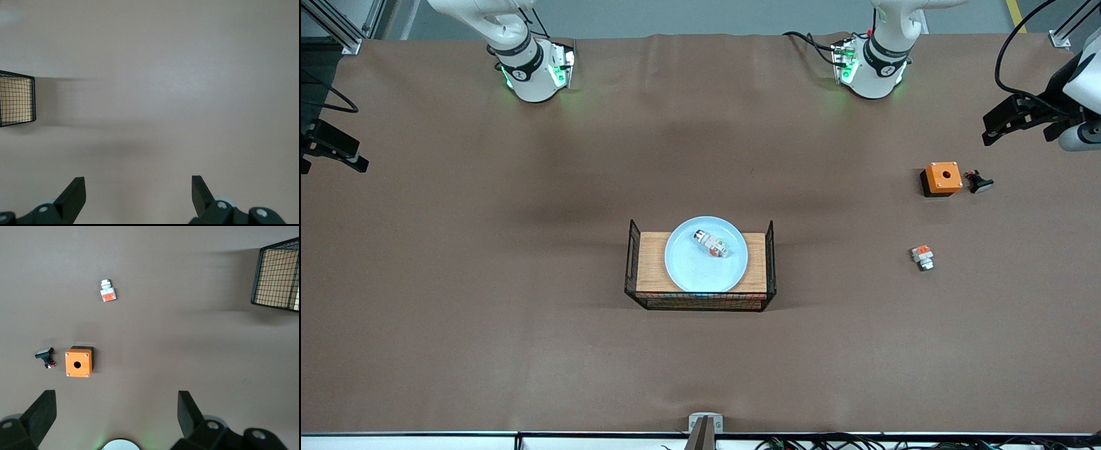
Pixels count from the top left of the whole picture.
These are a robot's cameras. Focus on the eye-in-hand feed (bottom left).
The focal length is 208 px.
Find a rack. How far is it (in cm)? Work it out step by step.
Location: (277, 276)
Opposite edges: (274, 243), (274, 307)
Span in pixels = 307 − 243 = 64 px
True span ≈ 16.6 cm
Distance = focal length × true span / span in pixels = 208 × 16.6 / 64 = 54.0 cm
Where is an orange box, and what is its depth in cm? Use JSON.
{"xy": [78, 362], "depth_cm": 62.3}
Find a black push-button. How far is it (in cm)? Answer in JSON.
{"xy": [45, 355], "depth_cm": 65.0}
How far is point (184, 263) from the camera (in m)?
0.596
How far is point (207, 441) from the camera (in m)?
0.091
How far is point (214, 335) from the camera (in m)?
0.633
